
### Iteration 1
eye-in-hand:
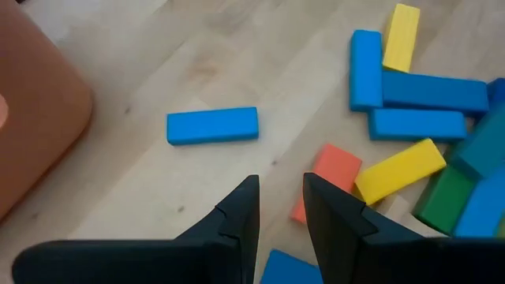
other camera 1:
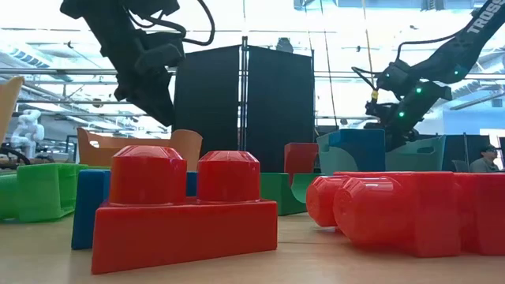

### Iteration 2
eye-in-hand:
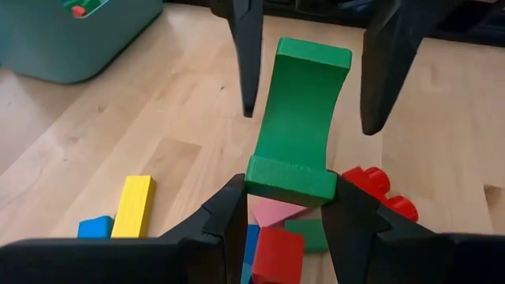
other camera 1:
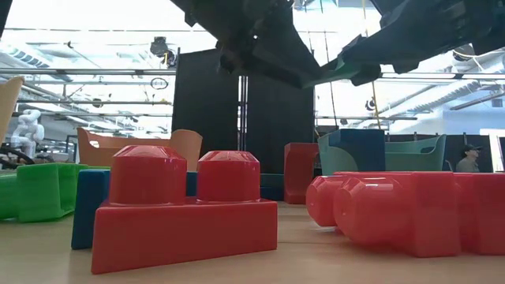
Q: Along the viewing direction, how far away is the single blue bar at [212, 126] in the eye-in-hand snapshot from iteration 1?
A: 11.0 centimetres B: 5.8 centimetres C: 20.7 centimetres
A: C

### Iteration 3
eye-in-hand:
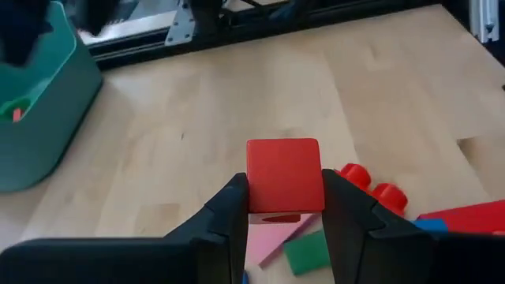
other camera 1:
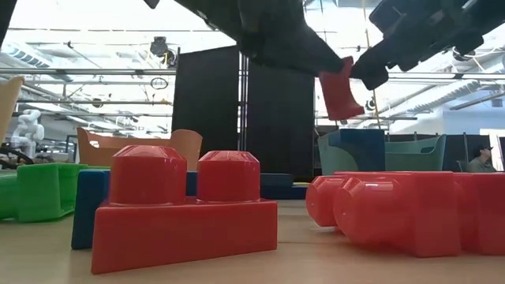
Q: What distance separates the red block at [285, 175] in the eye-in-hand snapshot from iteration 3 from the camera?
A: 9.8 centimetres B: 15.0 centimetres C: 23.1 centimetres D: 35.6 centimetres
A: A
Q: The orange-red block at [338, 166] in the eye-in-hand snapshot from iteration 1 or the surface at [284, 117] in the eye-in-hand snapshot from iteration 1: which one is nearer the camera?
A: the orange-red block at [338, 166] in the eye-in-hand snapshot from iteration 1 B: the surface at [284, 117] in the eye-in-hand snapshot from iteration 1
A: A
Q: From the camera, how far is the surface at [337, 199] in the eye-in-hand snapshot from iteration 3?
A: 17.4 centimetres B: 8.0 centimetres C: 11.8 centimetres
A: B
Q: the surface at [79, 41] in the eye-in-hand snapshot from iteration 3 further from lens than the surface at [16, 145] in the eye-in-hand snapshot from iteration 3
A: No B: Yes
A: B
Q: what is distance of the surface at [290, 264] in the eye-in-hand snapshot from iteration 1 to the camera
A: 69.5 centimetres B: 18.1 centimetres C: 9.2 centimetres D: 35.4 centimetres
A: B
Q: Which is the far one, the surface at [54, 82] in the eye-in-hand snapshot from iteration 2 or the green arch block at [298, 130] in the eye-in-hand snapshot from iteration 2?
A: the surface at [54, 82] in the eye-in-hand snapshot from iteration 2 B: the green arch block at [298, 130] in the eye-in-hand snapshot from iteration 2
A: A
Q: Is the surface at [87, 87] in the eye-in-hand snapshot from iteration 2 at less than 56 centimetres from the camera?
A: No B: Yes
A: B
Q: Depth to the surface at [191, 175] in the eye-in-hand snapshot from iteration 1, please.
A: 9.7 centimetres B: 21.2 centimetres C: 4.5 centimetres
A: B
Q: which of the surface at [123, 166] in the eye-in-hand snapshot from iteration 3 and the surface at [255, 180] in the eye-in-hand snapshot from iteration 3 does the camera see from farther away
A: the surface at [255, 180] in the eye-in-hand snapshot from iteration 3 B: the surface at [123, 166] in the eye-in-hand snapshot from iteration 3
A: B
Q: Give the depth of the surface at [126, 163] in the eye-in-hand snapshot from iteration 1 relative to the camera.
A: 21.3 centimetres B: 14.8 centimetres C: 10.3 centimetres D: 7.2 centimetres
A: A
